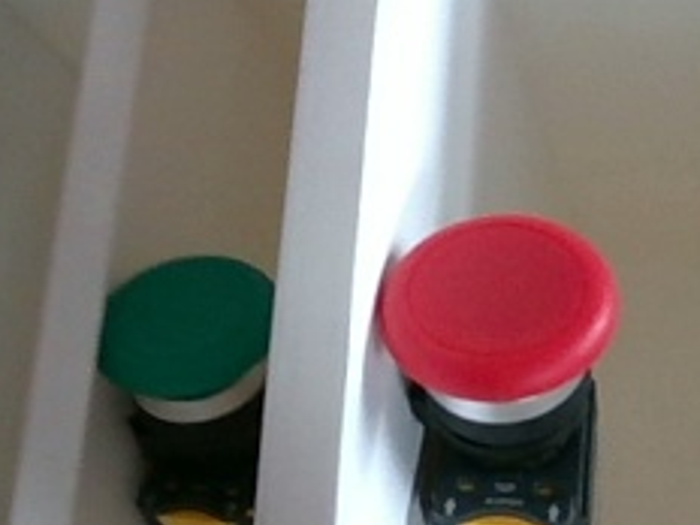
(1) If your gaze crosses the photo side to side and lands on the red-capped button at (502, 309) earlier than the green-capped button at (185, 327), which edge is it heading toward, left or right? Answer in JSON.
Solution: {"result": "left"}
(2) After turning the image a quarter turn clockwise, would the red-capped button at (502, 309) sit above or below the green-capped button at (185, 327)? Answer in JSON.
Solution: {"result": "below"}
